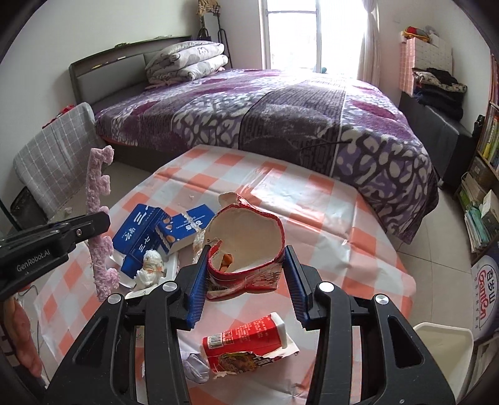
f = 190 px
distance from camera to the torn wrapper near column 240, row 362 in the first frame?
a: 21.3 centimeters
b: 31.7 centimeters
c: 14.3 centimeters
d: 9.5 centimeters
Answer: c
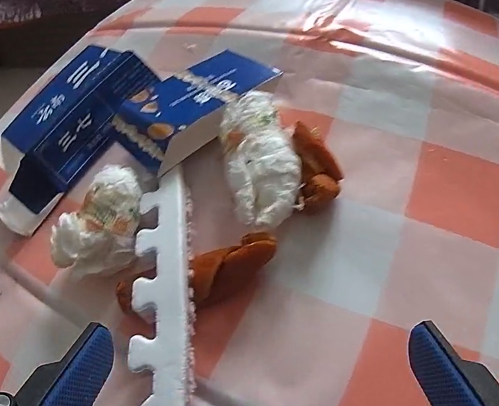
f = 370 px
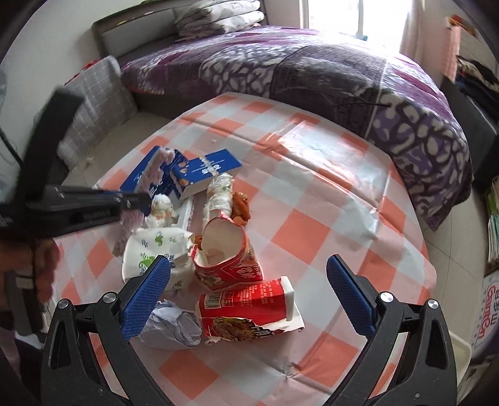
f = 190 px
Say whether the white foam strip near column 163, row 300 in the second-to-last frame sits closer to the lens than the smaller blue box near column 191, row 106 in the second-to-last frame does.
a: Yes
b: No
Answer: a
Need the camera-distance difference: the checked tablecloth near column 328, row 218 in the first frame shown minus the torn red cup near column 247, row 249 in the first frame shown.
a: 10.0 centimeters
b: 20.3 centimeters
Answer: b
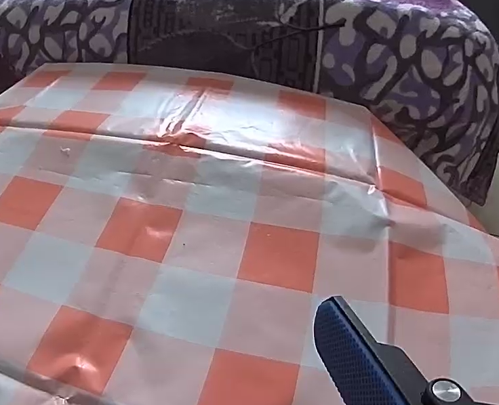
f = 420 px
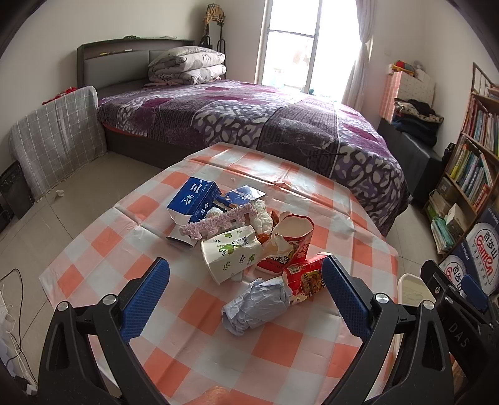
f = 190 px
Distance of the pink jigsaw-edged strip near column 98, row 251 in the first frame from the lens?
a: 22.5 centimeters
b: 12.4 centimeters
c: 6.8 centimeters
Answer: b
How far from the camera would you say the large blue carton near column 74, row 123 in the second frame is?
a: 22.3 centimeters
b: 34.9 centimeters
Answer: a
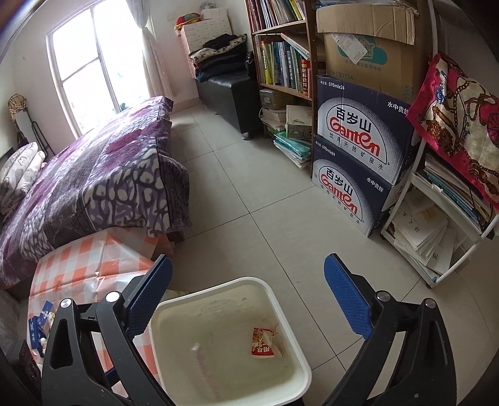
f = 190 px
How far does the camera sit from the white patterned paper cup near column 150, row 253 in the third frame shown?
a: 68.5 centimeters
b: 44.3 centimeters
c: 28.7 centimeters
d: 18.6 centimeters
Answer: d
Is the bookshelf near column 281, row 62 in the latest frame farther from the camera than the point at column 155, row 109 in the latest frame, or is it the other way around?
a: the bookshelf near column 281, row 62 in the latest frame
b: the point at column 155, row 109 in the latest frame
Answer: b
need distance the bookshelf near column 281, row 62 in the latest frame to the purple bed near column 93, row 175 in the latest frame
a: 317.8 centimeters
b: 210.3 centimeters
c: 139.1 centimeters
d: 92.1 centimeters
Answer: d
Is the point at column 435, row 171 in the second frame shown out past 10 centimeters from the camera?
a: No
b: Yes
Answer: b
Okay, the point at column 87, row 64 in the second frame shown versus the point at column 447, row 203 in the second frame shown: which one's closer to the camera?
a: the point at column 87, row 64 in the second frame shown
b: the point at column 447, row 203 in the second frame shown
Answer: b
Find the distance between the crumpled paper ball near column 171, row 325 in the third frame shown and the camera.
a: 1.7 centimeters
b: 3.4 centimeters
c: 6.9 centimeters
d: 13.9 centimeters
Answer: d
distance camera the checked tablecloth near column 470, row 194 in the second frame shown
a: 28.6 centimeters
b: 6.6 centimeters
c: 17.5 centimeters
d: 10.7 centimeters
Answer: c
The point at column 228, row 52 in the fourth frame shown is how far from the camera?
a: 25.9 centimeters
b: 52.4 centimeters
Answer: b
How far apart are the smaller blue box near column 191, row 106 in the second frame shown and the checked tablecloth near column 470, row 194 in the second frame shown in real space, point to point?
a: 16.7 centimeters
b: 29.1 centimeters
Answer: a
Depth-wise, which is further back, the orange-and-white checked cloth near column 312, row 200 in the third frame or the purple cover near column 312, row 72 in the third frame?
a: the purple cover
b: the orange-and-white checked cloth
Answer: a
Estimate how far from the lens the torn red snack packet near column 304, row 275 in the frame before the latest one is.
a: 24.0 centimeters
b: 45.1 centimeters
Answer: a
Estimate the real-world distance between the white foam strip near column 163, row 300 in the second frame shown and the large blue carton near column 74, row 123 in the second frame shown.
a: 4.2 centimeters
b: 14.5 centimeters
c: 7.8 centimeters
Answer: b
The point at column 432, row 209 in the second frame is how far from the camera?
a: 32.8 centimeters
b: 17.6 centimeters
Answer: b
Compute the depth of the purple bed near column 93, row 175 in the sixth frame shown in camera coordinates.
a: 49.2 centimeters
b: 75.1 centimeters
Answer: a
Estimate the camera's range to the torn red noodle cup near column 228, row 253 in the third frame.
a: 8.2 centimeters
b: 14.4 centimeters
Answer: b
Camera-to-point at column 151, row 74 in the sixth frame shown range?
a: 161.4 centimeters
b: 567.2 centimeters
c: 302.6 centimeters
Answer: a
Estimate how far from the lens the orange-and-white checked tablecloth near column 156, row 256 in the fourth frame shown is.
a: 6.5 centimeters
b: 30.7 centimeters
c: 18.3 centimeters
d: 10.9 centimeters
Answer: b
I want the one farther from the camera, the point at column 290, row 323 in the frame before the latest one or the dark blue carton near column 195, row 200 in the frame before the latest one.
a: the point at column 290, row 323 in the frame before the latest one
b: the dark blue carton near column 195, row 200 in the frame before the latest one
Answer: b
